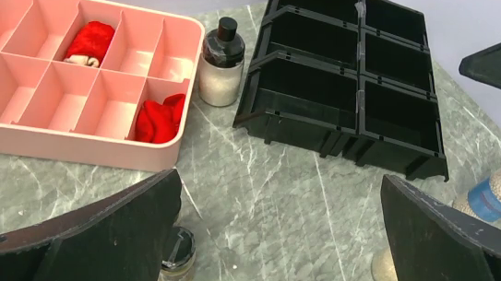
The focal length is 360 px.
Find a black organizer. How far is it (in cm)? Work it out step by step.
Position in the image: (339, 84)
Edges: (255, 50), (437, 100)
Span in the image = √((437 - 255)² + (100 - 50)²) = 189 px
Real span ≈ 31.4 cm
Depth = focal length · real span / span in the image = 360 · 31.4 / 189 = 59.8 cm
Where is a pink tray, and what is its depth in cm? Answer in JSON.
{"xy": [65, 111], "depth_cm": 49.5}
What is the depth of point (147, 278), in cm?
11.7
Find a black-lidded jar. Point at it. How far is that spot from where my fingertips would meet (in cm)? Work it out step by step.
Where the fingertips would meet: at (279, 180), depth ≈ 14.9 cm
Black-lidded jar: at (220, 68), depth ≈ 50.7 cm
Ahead = object depth - fingertip depth = 50.7 - 14.9 = 35.8 cm
Right of the fingertips ≈ -9.8 cm
Down from the fingertips ≈ -11.5 cm
Straight-line distance = √(ahead² + right² + down²) = √(35.8² + (-9.8)² + (-11.5)²) = 38.9 cm
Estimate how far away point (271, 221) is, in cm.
49.0
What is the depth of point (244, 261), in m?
0.45
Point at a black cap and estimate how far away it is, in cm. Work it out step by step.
Position in the image: (228, 25)
Edges: (225, 41), (229, 17)
Span in the image = √((229 - 225)² + (41 - 17)²) = 24 px
Real span ≈ 3.1 cm
Depth = focal length · real span / span in the image = 360 · 3.1 / 24 = 46.5 cm
